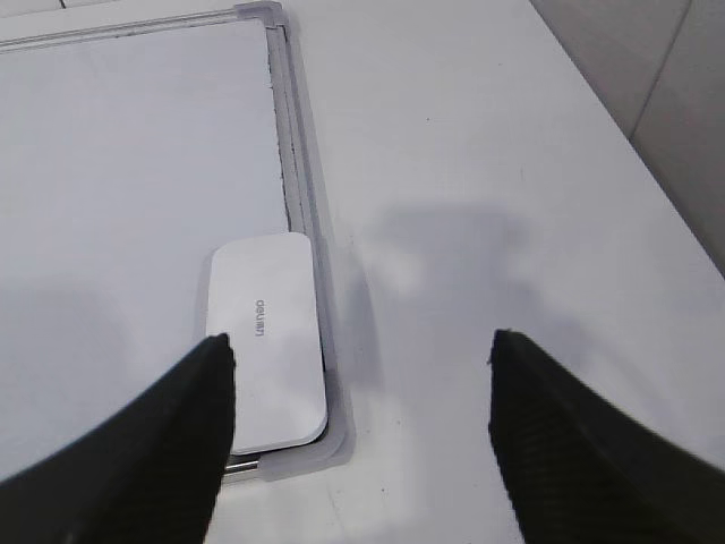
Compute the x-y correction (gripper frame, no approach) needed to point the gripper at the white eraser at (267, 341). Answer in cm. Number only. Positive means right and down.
[-5, 9]

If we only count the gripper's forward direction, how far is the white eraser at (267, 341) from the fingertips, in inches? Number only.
6

